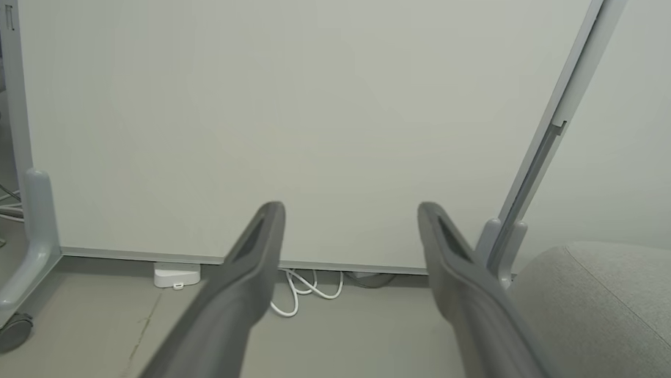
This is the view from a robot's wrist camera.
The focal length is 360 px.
[request] Guess how far the point at (273, 73) is from the lens.
[reply] 64.3 cm or so.
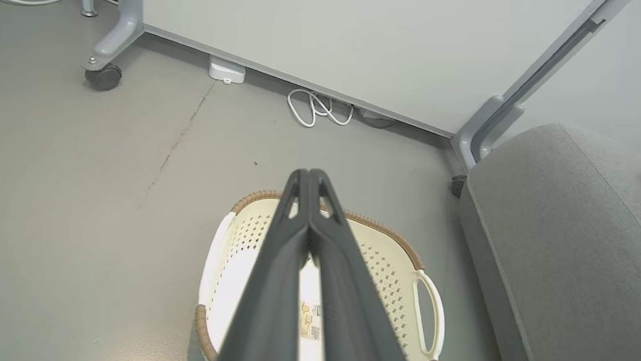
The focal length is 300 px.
[request] Guess how far the point at (527, 17) is from the lens.
[reply] 65.7 cm or so.
